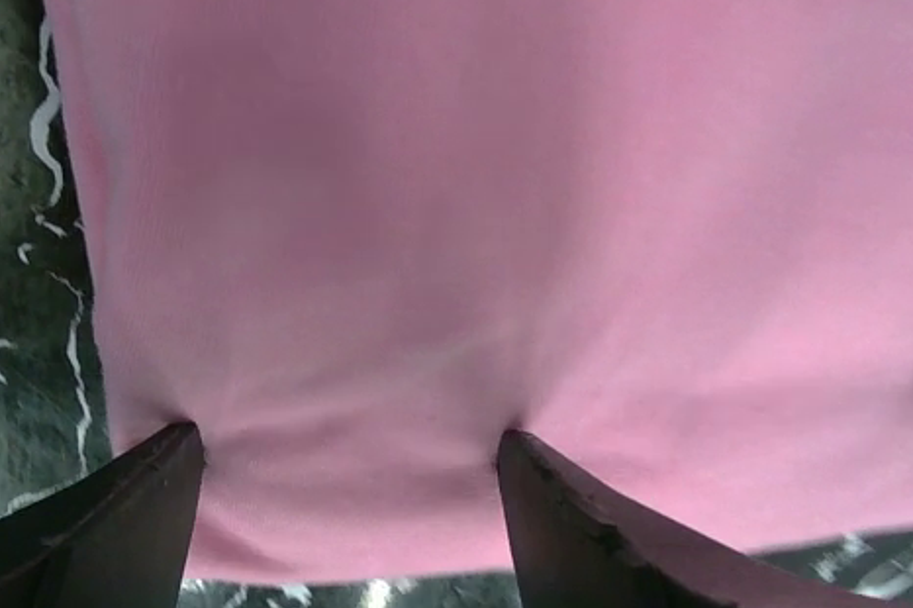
| hand lateral shift for the pink cloth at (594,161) | 42mm right |
| range to the pink cloth | 128mm |
